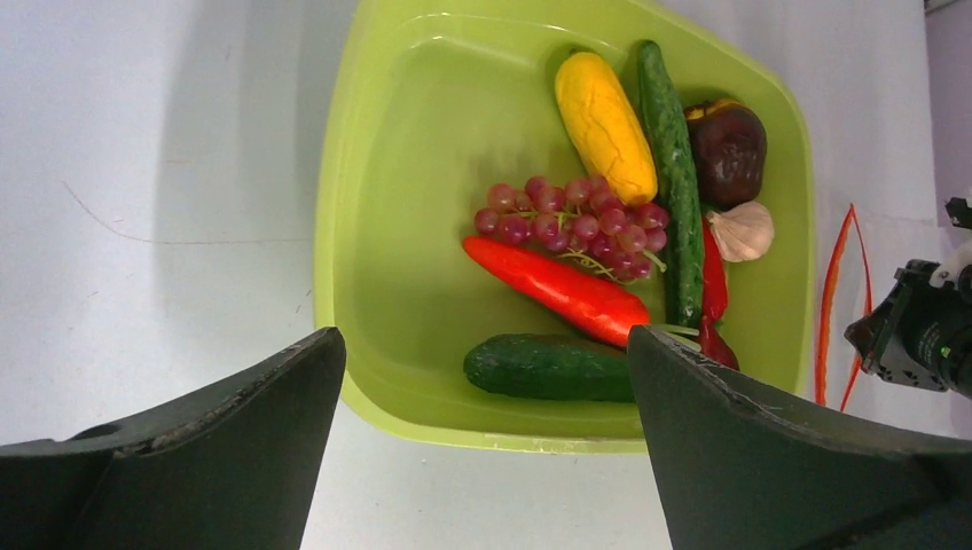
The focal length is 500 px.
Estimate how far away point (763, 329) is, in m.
0.389
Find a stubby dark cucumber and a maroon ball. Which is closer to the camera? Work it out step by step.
Stubby dark cucumber: at (539, 367), depth: about 30.6 cm
Maroon ball: at (726, 150), depth: about 36.8 cm
Depths: 30.6 < 36.8
Closer: stubby dark cucumber
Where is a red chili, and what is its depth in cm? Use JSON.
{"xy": [713, 281], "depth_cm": 39.7}
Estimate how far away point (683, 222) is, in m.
0.367
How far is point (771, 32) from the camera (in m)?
0.501
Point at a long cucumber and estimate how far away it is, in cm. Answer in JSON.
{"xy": [677, 172], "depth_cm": 35.7}
